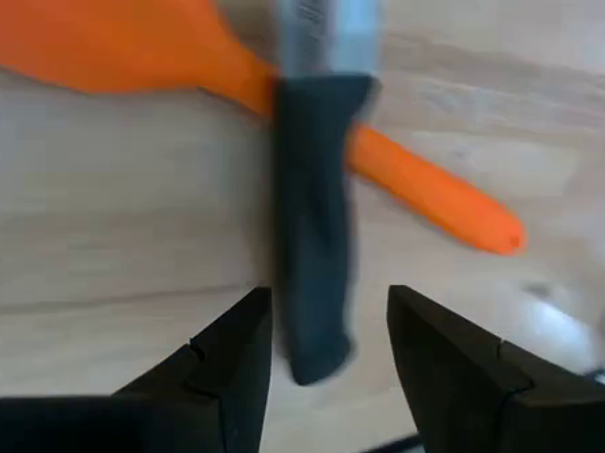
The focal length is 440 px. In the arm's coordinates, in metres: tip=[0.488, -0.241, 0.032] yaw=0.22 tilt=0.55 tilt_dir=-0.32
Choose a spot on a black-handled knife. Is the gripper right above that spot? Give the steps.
Black-handled knife: pixel (311, 248)
Where the gripper would land: (299, 268)
Error right in the picture ≈ 0.004 m
Error up in the picture ≈ 0.006 m
Picture right, in the arm's axes = (cos(yaw), sin(yaw)) = (cos(0.22), sin(0.22)) = (0.976, 0.218)
Picture up, in the arm's axes = (-sin(yaw), cos(yaw)) = (-0.218, 0.976)
Move = error right × picture right + error up × picture up = 0.004 × (0.976, 0.218) + 0.006 × (-0.218, 0.976) = (0.003, 0.007) m
Goal = tip + move = (0.488, -0.241) + (0.003, 0.007) = (0.491, -0.234) m
Length of the move = √(0.003² + 0.007²) = 0.008 m
Lined up (within 0.02 m)? 0.008 < 0.02, so yes
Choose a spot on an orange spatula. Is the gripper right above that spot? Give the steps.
Orange spatula: pixel (94, 32)
Where the gripper would land: (299, 268)
Error right in the picture ≈ -0.037 m
Error up in the picture ≈ 0.064 m
Picture right, in the arm's axes = (cos(yaw), sin(yaw)) = (cos(0.22), sin(0.22)) = (0.976, 0.218)
Picture up, in the arm's axes = (-sin(yaw), cos(yaw)) = (-0.218, 0.976)
Move = error right × picture right + error up × picture up = -0.037 × (0.976, 0.218) + 0.064 × (-0.218, 0.976) = (-0.050, 0.054) m
Goal = tip + move = (0.488, -0.241) + (-0.050, 0.054) = (0.438, -0.187) m
Length of the move = √((-0.050)² + 0.054²) = 0.074 m
Lined up (within 0.02 m)? 0.074 ≥ 0.02, so no
